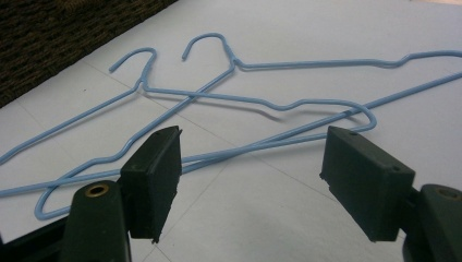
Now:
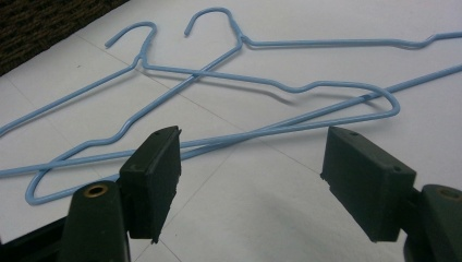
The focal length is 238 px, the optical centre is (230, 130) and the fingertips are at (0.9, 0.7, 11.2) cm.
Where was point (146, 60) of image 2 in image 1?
[147, 83]
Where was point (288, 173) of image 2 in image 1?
[277, 184]
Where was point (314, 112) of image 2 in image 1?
[301, 128]
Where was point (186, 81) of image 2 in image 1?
[183, 102]
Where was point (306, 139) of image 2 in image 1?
[294, 152]
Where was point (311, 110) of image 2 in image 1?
[298, 126]
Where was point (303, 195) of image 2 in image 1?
[291, 205]
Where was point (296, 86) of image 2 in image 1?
[284, 104]
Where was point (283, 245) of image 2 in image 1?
[272, 250]
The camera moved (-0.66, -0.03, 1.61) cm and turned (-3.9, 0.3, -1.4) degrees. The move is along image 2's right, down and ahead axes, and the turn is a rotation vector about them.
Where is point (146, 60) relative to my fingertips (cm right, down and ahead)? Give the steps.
Match in image 1: (147, 83)
Lens distortion: small
With the camera's turn undone = (147, 83) rotated by (3.9, -0.3, 1.4) degrees = (146, 64)
Parallax in y = 64 - 60 = 4 px, too small to triangulate
Depth: about 24.9 cm
Right of the camera = (x - centre x) * depth / focal length = (146 - 230) * 24.9 / 238 = -8.8 cm
Down from the camera = (y - centre y) * depth / focal length = (60 - 130) * 24.9 / 238 = -7.3 cm
From the fingertips = (right, down, depth) - fingertips = (-8.8, -7.3, 24.9) - (0.9, 0.7, 11.2) = (-9.7, -8.0, 13.7) cm
If I closed now, would that point be between the fingertips? no
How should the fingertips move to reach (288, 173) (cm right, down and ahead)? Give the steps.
Match in image 1: (277, 184)
Lens distortion: small
With the camera's turn undone = (277, 184) rotated by (3.9, -0.3, 1.4) degrees = (274, 168)
Parallax in x = 274 - 288 = -14 px
Pixels from centre = 274 - 230 = 44 px
Depth = (focal length * move right - pixels from centre * move ahead) / parallax = (238 * (-0.66) - 44 * 1.61) / (-14) = (-157.08 - 70.84) / (-14) = -227.92 / (-14) = 16.3 cm
Right of the camera = (x - centre x) * depth / focal length = (288 - 230) * 16.3 / 238 = 4.0 cm
Down from the camera = (y - centre y) * depth / focal length = (173 - 130) * 16.3 / 238 = 2.9 cm
From the fingertips = (right, down, depth) - fingertips = (4.0, 2.9, 16.3) - (0.9, 0.7, 11.2) = (3.1, 2.2, 5.1) cm
If I closed now, would that point be between the fingertips? no
